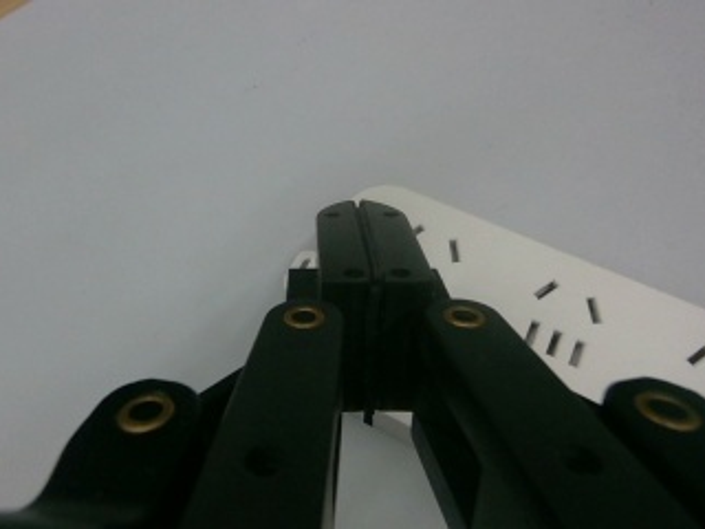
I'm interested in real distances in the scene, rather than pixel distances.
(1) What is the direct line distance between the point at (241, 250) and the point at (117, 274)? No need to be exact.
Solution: 5 centimeters.
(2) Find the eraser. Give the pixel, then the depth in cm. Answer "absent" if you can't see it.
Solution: absent
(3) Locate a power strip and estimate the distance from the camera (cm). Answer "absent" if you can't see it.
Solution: (617, 320), 14 centimeters
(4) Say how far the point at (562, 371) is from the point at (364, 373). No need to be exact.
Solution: 7 centimeters.
